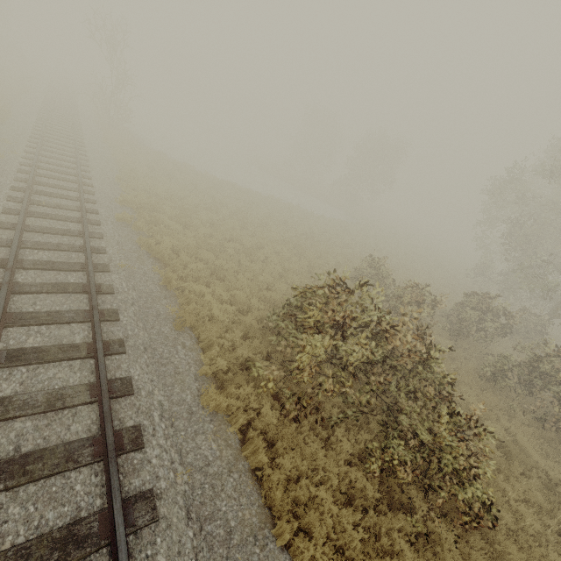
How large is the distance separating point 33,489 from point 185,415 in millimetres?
2228

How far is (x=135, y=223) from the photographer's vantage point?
10.9 m

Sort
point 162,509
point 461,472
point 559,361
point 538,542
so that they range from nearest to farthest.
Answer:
point 162,509
point 461,472
point 538,542
point 559,361

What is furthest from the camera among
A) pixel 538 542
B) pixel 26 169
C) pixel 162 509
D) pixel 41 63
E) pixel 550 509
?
pixel 41 63

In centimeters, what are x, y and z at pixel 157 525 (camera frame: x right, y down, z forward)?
(-166, 330, 378)

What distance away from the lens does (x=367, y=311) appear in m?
6.38

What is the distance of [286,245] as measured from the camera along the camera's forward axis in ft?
53.9

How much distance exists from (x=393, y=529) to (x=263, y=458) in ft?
8.56

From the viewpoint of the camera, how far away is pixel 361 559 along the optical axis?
15.4 ft

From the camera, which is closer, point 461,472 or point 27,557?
point 27,557

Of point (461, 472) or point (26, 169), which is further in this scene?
point (26, 169)

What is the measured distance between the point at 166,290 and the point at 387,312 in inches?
248

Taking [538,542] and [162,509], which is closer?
[162,509]

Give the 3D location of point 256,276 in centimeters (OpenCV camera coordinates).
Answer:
(-96, -16, 1114)

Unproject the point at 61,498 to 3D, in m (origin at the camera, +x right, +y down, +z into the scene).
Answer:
(-2.85, 2.84, 3.66)

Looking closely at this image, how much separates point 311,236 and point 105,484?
17815 mm

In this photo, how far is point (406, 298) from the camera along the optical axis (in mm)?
11711

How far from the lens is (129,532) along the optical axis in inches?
141

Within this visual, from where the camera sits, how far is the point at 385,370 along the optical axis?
7.11 m

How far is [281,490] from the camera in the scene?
5.09m
